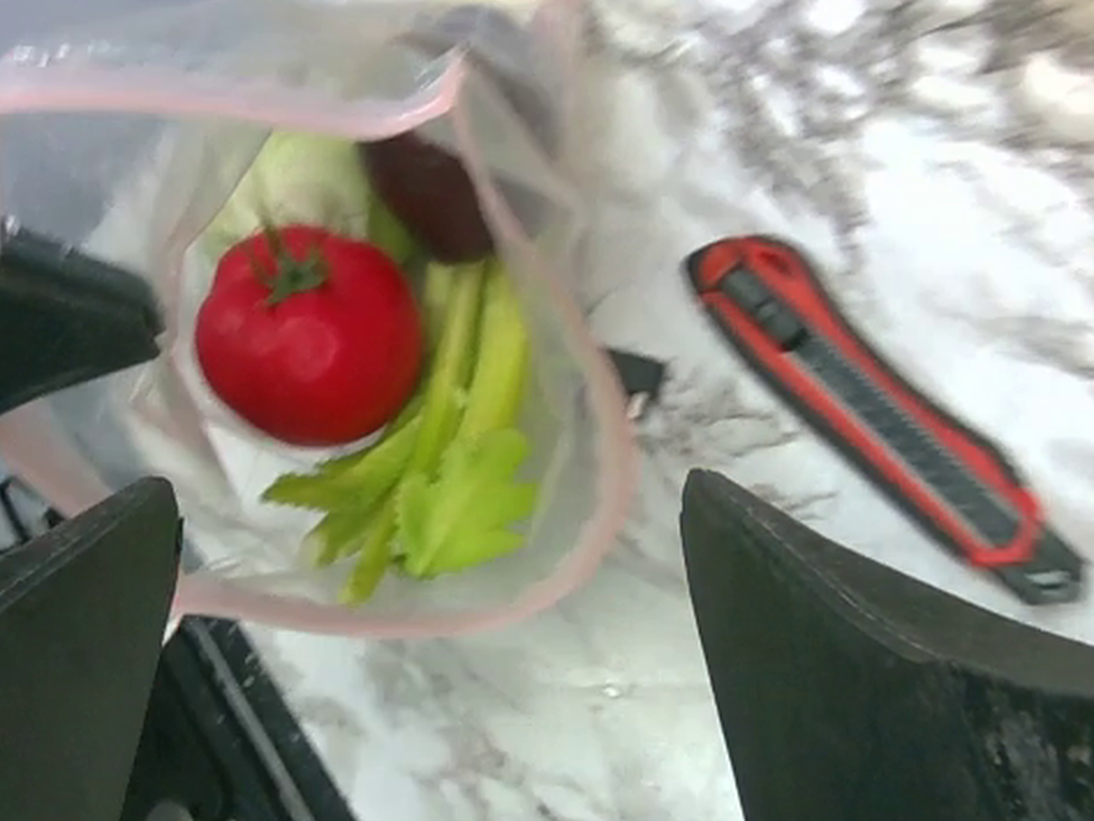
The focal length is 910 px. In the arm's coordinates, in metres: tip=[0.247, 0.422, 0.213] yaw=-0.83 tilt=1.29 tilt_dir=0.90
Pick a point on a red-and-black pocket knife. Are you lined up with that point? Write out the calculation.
Red-and-black pocket knife: at (949, 477)
Where the gripper would land, going straight down: (603, 567)
Gap right in the picture: about 0.076 m
Gap up in the picture: about 0.034 m
Picture right, in the arm's axes = (cos(yaw), sin(yaw)) = (cos(-0.83), sin(-0.83)) = (0.675, -0.738)
Picture up, in the arm's axes = (-sin(yaw), cos(yaw)) = (0.738, 0.675)
Move = gap right * picture right + gap up * picture up = 0.076 * (0.675, -0.738) + 0.034 * (0.738, 0.675) = (0.076, -0.033) m
New position = tip + move = (0.247, 0.422) + (0.076, -0.033) = (0.323, 0.389) m
Distance to move = sqrt(0.076^2 + (-0.033)^2) = 0.083 m
Lined up (within 0.02 m)? 0.083 >= 0.02, so no
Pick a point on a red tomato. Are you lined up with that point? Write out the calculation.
Red tomato: at (306, 320)
Where the gripper would land, going straight down: (603, 567)
Gap right in the picture: about -0.100 m
Gap up in the picture: about 0.091 m
Picture right, in the arm's axes = (cos(yaw), sin(yaw)) = (cos(-0.83), sin(-0.83)) = (0.675, -0.738)
Picture up, in the arm's axes = (-sin(yaw), cos(yaw)) = (0.738, 0.675)
Move = gap right * picture right + gap up * picture up = -0.100 * (0.675, -0.738) + 0.091 * (0.738, 0.675) = (0.000, 0.135) m
New position = tip + move = (0.247, 0.422) + (0.000, 0.135) = (0.247, 0.557) m
Distance to move = sqrt(0.000^2 + 0.135^2) = 0.135 m
Lined up (within 0.02 m)? 0.135 >= 0.02, so no
